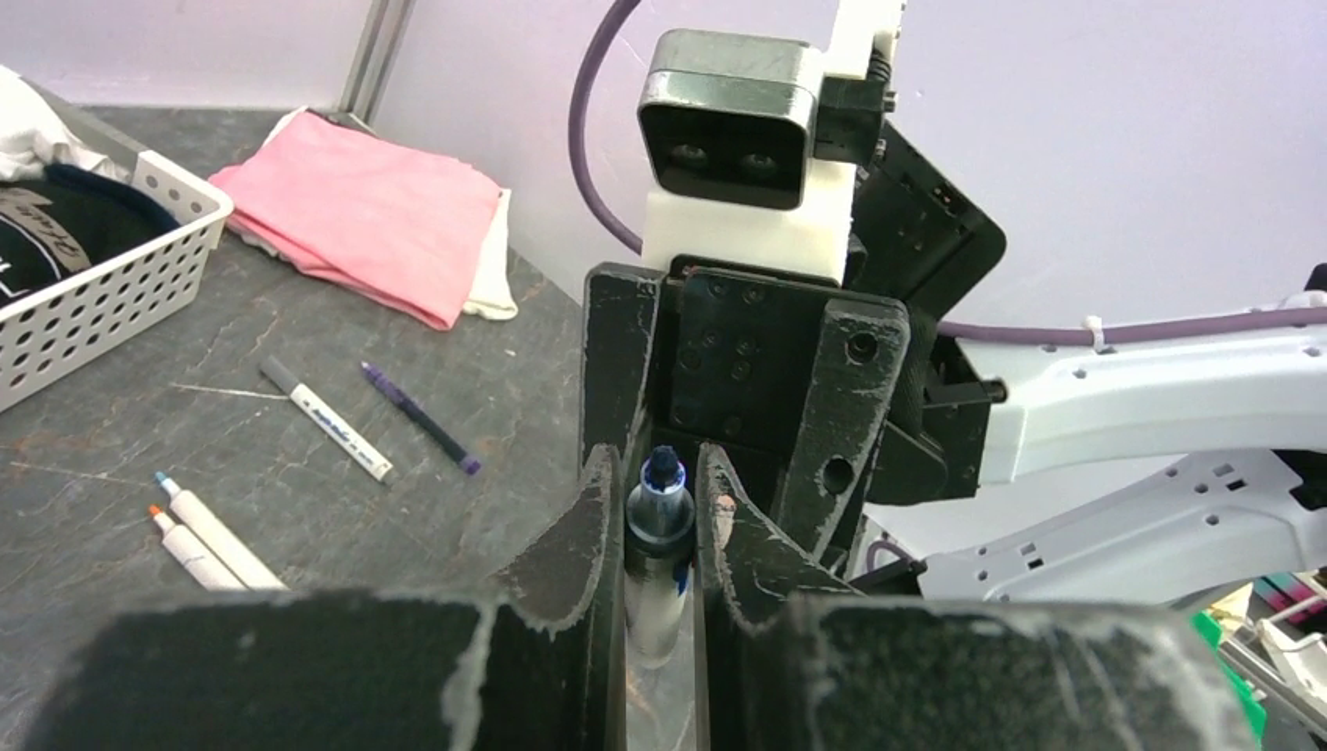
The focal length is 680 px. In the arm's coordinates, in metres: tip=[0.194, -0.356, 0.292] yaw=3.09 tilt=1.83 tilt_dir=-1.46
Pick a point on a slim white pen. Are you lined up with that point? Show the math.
Slim white pen: at (196, 515)
Where the gripper would land if lowered straight down: below the image
Error right in the image ≈ -0.136 m
Error up in the image ≈ 0.144 m
Image right, in the arm's axes = (cos(yaw), sin(yaw)) = (cos(3.09), sin(3.09)) = (-0.999, 0.052)
Image up, in the arm's axes = (-sin(yaw), cos(yaw)) = (-0.052, -0.999)
Move = error right × image right + error up × image up = -0.136 × (-0.999, 0.052) + 0.144 × (-0.052, -0.999) = (0.128, -0.151) m
Target = tip + move = (0.194, -0.356) + (0.128, -0.151) = (0.322, -0.507) m
Distance to move = √(0.128² + (-0.151)²) = 0.198 m
Lined up (within 0.02 m)? 0.198 ≥ 0.02, so no
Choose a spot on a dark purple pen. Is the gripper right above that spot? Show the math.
Dark purple pen: at (374, 376)
Where the gripper would land if lowered straight down: below the image
Error right in the image ≈ -0.100 m
Error up in the image ≈ 0.307 m
Image right, in the arm's axes = (cos(yaw), sin(yaw)) = (cos(3.09), sin(3.09)) = (-0.999, 0.052)
Image up, in the arm's axes = (-sin(yaw), cos(yaw)) = (-0.052, -0.999)
Move = error right × image right + error up × image up = -0.100 × (-0.999, 0.052) + 0.307 × (-0.052, -0.999) = (0.084, -0.312) m
Target = tip + move = (0.194, -0.356) + (0.084, -0.312) = (0.278, -0.668) m
Distance to move = √(0.084² + (-0.312)²) = 0.323 m
Lined up (within 0.02 m)? 0.323 ≥ 0.02, so no
